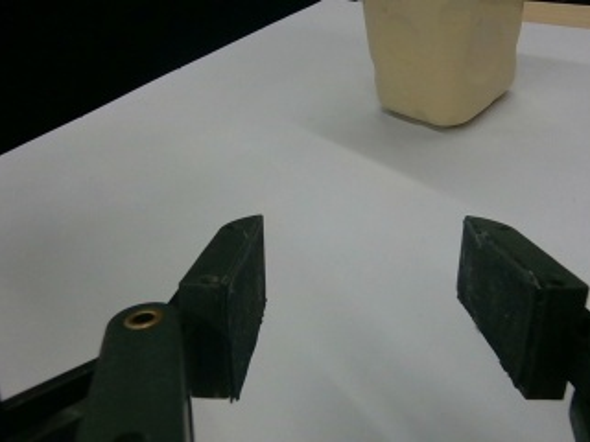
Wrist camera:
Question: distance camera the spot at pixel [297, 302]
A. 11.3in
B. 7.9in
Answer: B.

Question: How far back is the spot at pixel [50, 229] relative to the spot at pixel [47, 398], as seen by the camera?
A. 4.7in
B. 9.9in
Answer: B.

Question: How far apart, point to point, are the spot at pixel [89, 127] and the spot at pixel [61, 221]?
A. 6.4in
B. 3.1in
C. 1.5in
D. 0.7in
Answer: A.

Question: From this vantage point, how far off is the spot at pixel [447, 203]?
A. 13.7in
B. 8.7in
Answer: B.

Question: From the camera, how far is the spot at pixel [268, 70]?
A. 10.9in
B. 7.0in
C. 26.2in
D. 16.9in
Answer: D.

